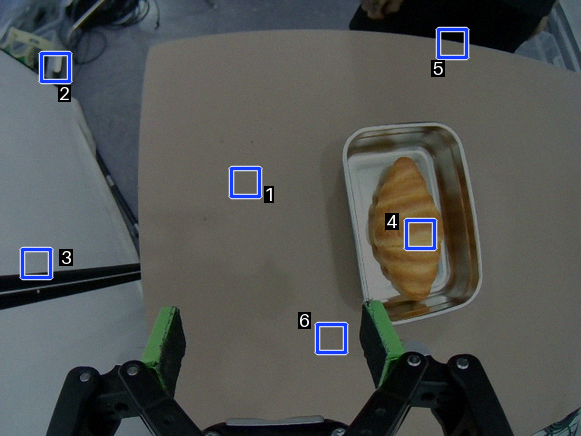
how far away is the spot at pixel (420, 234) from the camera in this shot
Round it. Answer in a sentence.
The camera is separated from the spot at pixel (420, 234) by 29 cm.
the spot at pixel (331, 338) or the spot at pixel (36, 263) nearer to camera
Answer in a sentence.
Of the spot at pixel (331, 338) and the spot at pixel (36, 263), the one in front from the camera's view is the spot at pixel (331, 338).
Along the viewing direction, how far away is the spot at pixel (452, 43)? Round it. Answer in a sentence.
The camera depth at the spot at pixel (452, 43) is 35 cm.
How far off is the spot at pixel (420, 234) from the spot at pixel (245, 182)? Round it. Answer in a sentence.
The 3D distance between the spot at pixel (245, 182) and the spot at pixel (420, 234) comes to 18 cm.
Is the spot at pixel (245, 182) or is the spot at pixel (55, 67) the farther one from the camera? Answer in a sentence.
Between the spot at pixel (245, 182) and the spot at pixel (55, 67), the more distant from the lens is the spot at pixel (55, 67).
